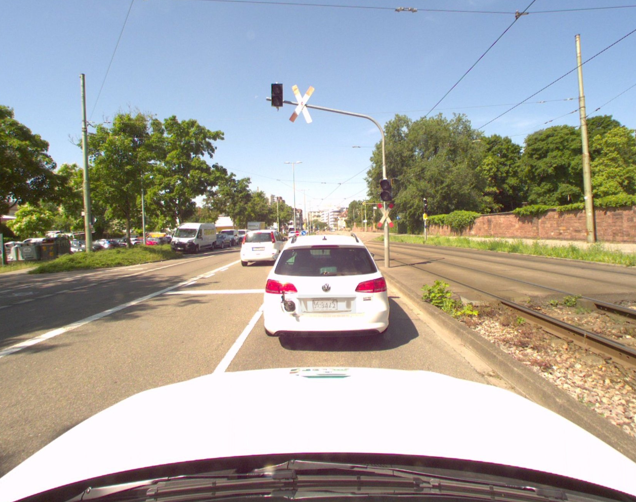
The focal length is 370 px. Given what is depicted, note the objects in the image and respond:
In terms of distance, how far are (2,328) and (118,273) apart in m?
9.90

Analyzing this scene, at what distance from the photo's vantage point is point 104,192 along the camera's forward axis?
2353 centimetres

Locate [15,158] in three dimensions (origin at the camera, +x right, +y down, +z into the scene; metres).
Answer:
(-17.21, -5.21, 20.65)

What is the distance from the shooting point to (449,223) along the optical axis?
40560 mm

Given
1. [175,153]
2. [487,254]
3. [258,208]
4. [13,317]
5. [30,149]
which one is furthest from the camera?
[258,208]

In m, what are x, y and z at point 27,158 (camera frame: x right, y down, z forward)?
(-16.57, -5.24, 20.70)

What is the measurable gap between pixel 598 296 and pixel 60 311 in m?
10.5

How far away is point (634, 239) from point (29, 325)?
74.1ft

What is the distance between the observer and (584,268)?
34.7ft

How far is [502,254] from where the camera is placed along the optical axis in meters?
16.3

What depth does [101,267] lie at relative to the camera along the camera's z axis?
19554 millimetres

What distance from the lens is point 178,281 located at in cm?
1131

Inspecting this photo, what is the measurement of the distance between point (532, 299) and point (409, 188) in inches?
1826

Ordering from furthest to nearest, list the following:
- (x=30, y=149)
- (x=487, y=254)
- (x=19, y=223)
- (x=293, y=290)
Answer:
1. (x=19, y=223)
2. (x=30, y=149)
3. (x=487, y=254)
4. (x=293, y=290)

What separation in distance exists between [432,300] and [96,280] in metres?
11.6

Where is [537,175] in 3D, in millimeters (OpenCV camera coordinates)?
(46443, -15959, 78286)

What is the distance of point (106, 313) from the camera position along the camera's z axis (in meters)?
7.08

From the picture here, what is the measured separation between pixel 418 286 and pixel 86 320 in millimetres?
6596

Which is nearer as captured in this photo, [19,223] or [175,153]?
[175,153]

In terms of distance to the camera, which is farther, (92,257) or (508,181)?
(508,181)

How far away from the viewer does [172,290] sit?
9829mm

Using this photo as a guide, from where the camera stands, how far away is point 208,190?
39.2 meters

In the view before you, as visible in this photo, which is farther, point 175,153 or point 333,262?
point 175,153
